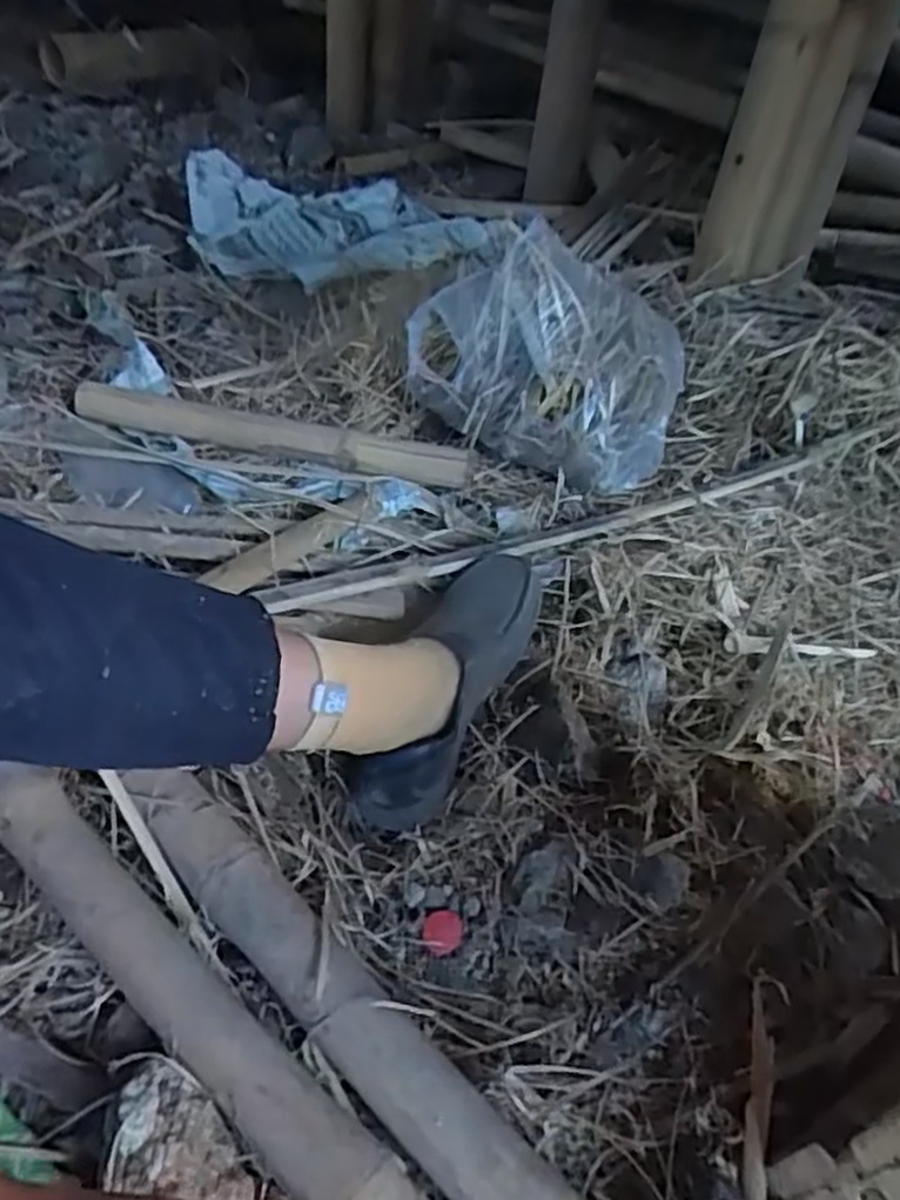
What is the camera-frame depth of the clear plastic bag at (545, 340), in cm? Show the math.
Edges: (429, 298), (657, 471)
Physical size across the view ≈ 30.9 cm
Apparent size = √((657 - 429)² + (471 - 298)²) = 286 px
Focal length ≈ 830 px
Depth = focal length · physical size / apparent size = 830 · 30.9 / 286 = 89.7 cm
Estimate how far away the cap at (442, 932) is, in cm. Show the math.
Edges: (442, 909), (442, 956)
Physical size across the view ≈ 3.6 cm
Apparent size = 956 - 909 = 47 px
Depth = focal length · physical size / apparent size = 830 · 3.6 / 47 = 63.6 cm
